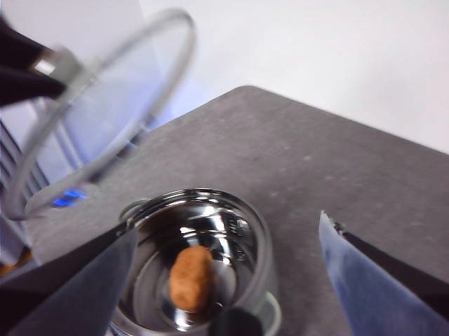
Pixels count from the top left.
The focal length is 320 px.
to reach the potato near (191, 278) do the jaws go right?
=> no
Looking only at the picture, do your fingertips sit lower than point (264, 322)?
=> No.
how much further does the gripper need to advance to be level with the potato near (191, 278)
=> 228 millimeters more.
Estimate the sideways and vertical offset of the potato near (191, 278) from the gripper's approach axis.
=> Move 52 millimeters left and 222 millimeters down.
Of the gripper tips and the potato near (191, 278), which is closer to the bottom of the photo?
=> The potato near (191, 278) is nearer the bottom of the photo than the gripper tips.
